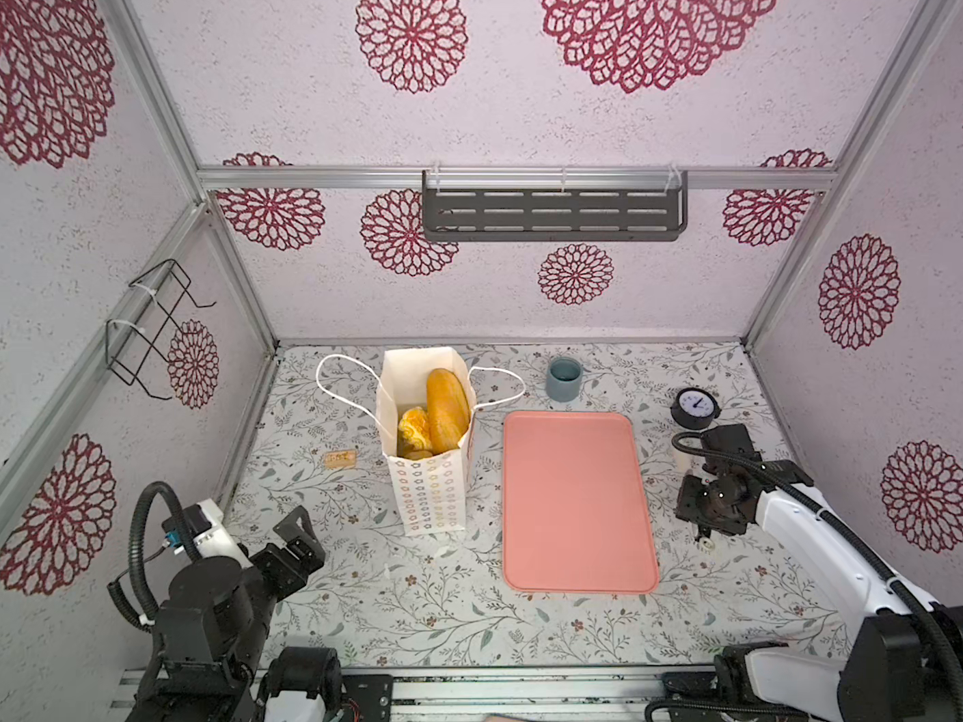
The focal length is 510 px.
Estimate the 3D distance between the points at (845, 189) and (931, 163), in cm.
18.2
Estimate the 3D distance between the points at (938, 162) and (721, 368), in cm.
53.5
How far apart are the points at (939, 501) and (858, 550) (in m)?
0.431
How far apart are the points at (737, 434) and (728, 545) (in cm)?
32.5
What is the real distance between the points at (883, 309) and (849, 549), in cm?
58.6
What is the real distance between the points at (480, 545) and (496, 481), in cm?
13.2
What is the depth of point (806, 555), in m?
0.528
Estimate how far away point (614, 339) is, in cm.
127.8
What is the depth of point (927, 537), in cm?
79.2
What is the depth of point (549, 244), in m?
1.096
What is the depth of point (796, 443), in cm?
111.3
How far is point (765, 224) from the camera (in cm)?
105.1
